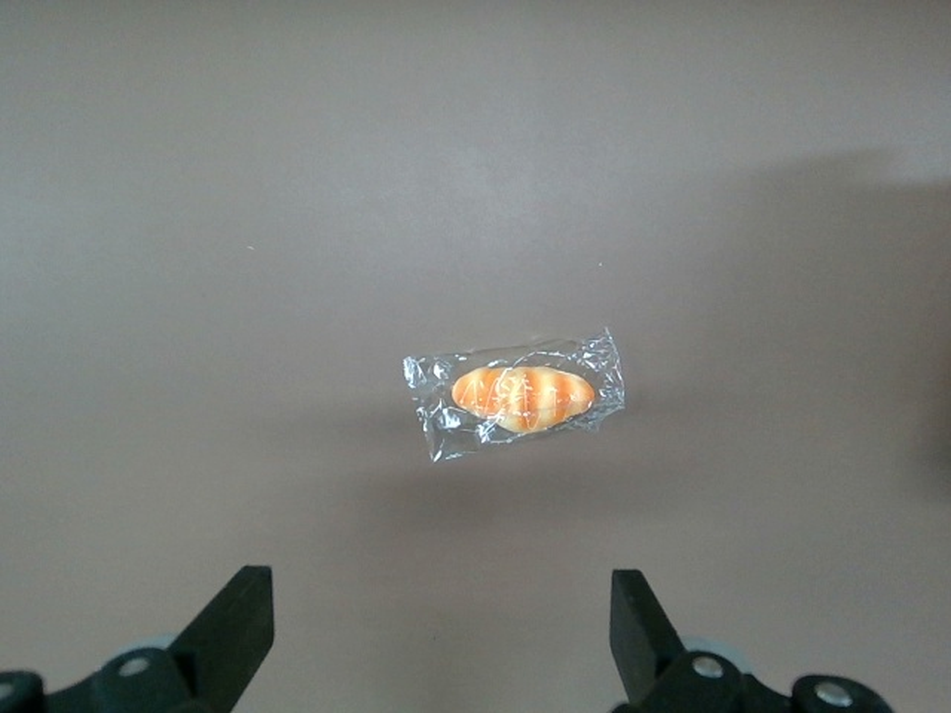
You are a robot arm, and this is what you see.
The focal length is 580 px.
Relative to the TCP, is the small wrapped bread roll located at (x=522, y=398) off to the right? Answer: yes
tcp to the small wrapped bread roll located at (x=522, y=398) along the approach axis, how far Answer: 36.9 cm
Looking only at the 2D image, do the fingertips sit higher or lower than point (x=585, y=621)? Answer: higher
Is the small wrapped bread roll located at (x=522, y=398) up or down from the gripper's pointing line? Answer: down
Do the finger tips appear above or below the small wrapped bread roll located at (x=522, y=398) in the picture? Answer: below
